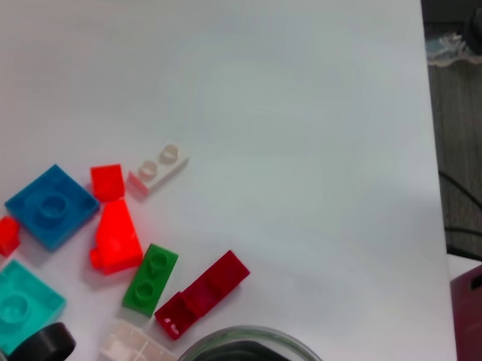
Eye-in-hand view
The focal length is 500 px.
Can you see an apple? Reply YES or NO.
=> NO
Point to a dark red block. Not visible? Then just say 'absent'.
=> (202, 294)
Point to a green block. Not visible? Then just say 'absent'.
=> (149, 276)
